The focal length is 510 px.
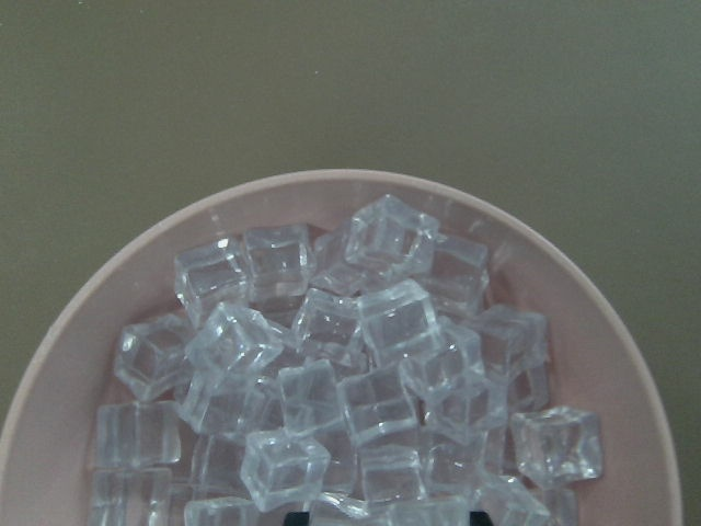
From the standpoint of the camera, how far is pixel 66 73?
27.9 centimetres

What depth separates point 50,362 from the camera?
194 mm

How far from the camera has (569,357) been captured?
23.0cm

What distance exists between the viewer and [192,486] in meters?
0.209

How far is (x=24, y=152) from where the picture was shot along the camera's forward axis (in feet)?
0.887

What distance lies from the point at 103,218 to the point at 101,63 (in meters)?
0.090

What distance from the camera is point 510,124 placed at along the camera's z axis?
29.7 centimetres

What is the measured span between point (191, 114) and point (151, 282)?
10.7cm

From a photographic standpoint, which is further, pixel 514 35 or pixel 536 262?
pixel 514 35

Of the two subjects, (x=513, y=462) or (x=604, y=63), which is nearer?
(x=513, y=462)

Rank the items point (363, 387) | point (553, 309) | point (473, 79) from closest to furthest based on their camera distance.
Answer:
point (363, 387) → point (553, 309) → point (473, 79)

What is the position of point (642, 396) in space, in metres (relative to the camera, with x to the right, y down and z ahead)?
(0.129, 0.057, 0.225)

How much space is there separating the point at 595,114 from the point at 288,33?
0.188 metres

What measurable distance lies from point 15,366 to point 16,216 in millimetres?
77

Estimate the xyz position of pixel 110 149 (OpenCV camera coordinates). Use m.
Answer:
(-0.130, -0.063, 0.274)

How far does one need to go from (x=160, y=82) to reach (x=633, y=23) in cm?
28.9

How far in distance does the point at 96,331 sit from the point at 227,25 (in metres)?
0.186

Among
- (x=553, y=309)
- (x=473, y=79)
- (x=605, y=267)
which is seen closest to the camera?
(x=553, y=309)

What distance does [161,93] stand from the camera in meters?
0.282

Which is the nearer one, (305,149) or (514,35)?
(305,149)

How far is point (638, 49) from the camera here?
0.314 meters

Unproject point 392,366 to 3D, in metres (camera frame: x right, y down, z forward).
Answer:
(0.017, 0.042, 0.211)

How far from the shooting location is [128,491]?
0.210m
